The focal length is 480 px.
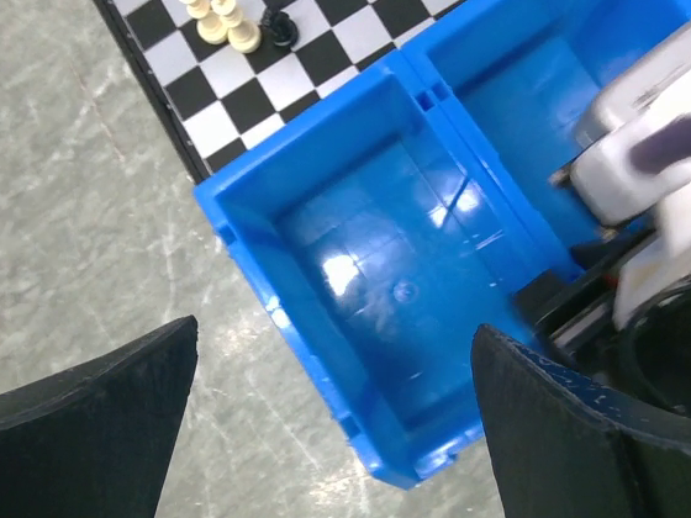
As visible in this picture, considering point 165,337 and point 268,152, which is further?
point 268,152

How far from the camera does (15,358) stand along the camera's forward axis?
1.402 feet

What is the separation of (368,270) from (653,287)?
251 millimetres

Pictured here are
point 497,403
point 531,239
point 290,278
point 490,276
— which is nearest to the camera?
point 497,403

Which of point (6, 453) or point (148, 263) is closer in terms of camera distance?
point (6, 453)

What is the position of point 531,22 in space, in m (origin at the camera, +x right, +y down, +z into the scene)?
(0.131, -0.166, 0.340)

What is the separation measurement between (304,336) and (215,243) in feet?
0.527

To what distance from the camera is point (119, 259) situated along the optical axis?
1.379 ft

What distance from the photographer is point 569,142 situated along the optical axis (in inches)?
14.79

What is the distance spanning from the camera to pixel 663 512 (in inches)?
2.24

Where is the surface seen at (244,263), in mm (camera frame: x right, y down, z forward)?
(-60, 3, 291)

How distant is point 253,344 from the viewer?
0.401m

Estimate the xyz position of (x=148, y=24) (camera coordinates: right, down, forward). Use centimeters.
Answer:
(-16.4, -19.6, 40.8)

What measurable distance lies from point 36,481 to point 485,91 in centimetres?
38.9

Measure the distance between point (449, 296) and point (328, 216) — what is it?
117 millimetres

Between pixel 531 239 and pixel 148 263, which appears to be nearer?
pixel 531 239

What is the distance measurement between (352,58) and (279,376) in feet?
0.860

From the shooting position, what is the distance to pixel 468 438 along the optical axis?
1.056 ft

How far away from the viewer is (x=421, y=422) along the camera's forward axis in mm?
377

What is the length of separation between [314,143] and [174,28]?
0.633 ft

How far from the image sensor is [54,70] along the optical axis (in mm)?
439

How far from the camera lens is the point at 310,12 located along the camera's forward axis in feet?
1.279

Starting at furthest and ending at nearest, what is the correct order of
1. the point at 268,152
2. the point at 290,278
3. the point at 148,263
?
the point at 148,263
the point at 290,278
the point at 268,152
